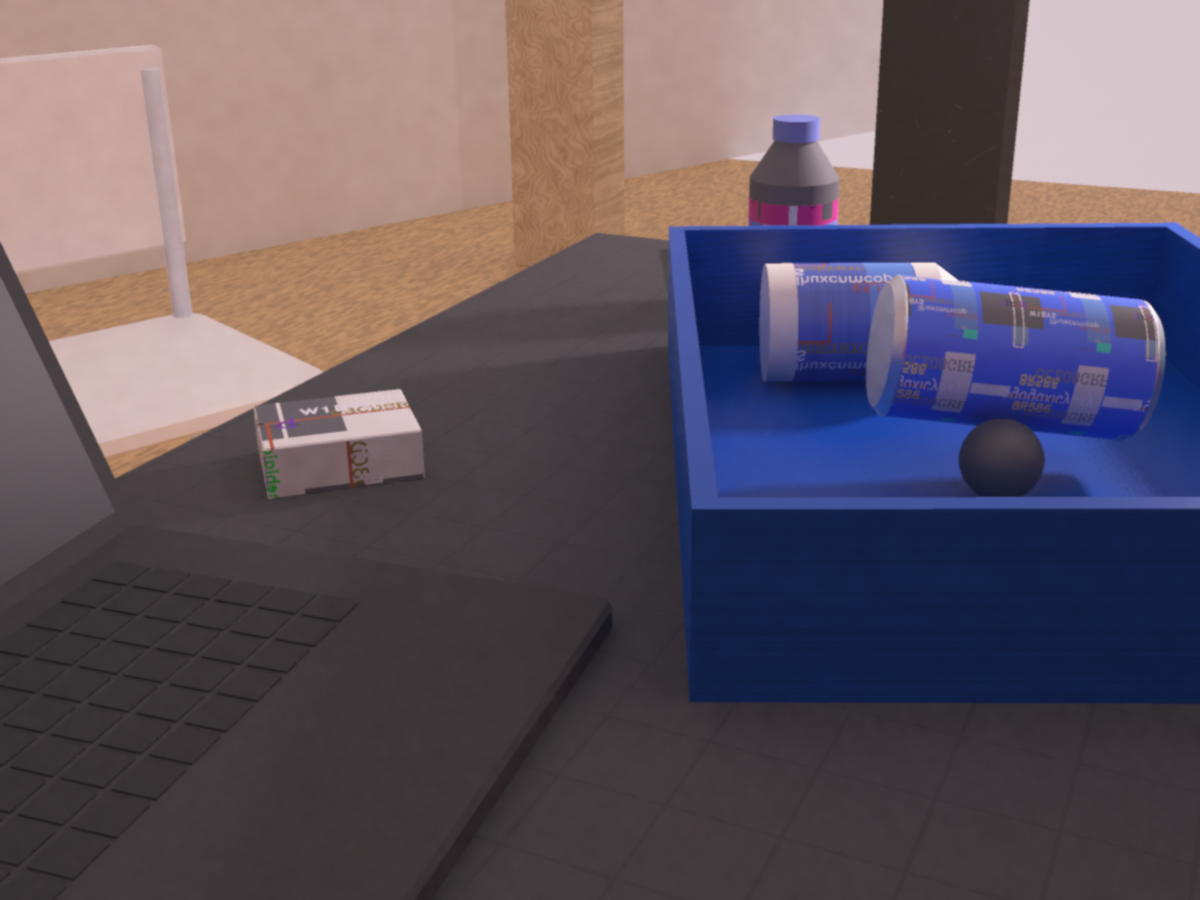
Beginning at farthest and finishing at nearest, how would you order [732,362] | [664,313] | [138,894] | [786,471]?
[664,313] > [732,362] > [786,471] > [138,894]

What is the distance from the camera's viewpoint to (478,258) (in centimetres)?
418.0

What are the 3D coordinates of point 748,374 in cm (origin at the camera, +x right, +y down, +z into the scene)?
(8.5, -4.3, 79.7)

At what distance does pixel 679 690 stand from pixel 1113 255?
0.47 metres

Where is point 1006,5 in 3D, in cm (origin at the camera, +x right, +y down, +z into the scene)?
(61.2, -66.9, 208.7)

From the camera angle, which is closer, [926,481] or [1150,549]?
[1150,549]

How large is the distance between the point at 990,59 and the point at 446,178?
9.316 ft

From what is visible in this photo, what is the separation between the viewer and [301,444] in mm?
647

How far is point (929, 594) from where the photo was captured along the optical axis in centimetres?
46.9

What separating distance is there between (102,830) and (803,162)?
62.0 cm

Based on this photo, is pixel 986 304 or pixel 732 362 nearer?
pixel 986 304

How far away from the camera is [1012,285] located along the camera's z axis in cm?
82.7

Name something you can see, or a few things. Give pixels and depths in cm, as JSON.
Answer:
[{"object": "box", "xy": [338, 443], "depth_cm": 65.2}]

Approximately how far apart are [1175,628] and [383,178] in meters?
4.29

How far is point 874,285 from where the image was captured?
748 millimetres

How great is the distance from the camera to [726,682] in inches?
19.07

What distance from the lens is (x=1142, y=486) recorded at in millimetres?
645

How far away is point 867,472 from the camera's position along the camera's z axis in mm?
665
